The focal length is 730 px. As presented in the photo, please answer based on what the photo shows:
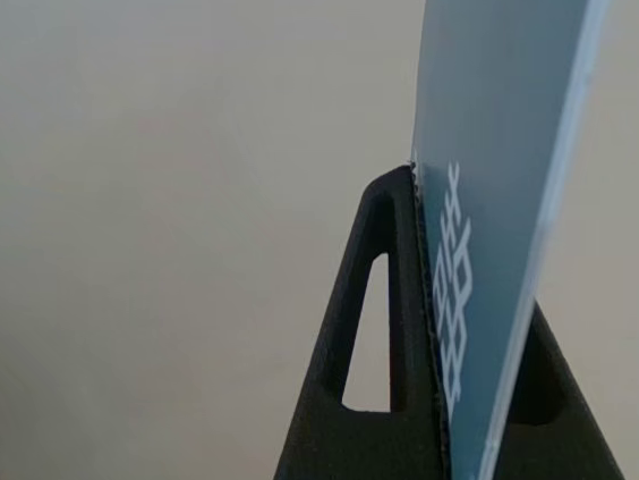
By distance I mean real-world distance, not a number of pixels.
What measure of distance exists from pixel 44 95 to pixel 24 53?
0.027m

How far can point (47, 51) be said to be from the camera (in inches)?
16.55

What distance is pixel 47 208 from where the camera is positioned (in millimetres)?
507

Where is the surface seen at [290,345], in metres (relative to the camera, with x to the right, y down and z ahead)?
(-0.019, 0.070, 0.486)

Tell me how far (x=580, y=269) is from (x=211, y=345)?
10.63 inches

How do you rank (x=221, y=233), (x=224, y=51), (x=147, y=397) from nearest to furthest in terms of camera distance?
(x=224, y=51) < (x=221, y=233) < (x=147, y=397)

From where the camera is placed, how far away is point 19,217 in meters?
0.527

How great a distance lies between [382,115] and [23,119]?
0.244 metres

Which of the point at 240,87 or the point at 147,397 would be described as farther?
the point at 147,397

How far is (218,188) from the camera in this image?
428mm

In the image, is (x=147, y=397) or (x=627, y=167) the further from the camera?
(x=147, y=397)

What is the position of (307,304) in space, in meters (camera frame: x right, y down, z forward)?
(-0.007, 0.040, 0.454)

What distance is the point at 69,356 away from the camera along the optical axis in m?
0.612

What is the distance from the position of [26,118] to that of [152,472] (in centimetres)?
36.0

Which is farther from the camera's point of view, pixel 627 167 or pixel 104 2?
pixel 104 2

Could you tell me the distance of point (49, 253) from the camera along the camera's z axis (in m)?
0.537

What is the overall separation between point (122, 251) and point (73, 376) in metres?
0.183

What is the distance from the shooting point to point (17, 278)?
0.575 metres

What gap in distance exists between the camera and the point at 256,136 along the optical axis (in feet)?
1.290

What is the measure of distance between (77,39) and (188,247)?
141mm

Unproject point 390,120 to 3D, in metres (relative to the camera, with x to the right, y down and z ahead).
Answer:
(0.034, -0.058, 0.353)

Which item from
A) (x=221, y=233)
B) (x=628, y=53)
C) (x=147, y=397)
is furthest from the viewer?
(x=147, y=397)

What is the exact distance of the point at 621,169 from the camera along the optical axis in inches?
12.54
